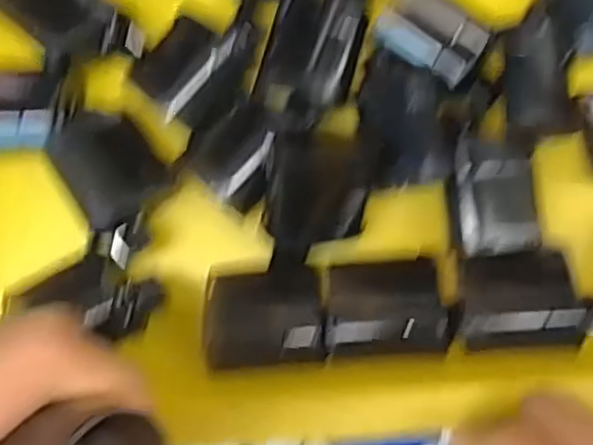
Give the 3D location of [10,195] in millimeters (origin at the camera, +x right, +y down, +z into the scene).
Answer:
(-116, -13, 287)

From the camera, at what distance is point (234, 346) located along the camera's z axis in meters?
0.245

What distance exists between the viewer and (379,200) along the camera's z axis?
252mm

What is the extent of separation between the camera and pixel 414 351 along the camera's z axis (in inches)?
9.60

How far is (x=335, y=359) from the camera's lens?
24.6 cm

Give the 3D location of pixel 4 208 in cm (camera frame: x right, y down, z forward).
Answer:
(-11.7, -0.8, 28.5)

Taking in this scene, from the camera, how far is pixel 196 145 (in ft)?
0.860

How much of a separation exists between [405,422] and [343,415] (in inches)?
0.85

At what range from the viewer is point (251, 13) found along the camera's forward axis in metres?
0.260

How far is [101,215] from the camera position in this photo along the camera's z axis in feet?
0.829

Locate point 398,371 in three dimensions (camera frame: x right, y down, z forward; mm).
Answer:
(37, 52, 239)

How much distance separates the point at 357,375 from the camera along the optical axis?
0.241m

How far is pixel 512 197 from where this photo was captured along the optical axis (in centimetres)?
24.0
